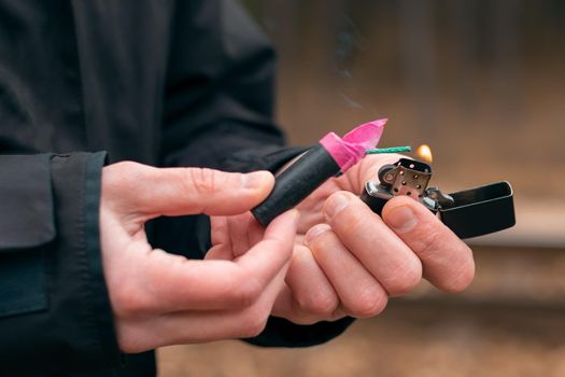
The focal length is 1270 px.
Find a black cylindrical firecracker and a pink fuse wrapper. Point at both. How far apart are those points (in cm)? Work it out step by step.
Black cylindrical firecracker: at (297, 183), depth ~ 54.1 cm
Pink fuse wrapper: at (353, 143), depth ~ 54.2 cm
Difference across the image ~ 2.9 cm
Depth difference = 54.2 - 54.1 = 0.1 cm
Distance = sqrt(difference across the image**2 + depth difference**2) = sqrt(2.9**2 + 0.1**2) = 2.9 cm
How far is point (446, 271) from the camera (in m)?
0.574
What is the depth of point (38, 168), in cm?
51.3
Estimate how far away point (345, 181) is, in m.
0.631
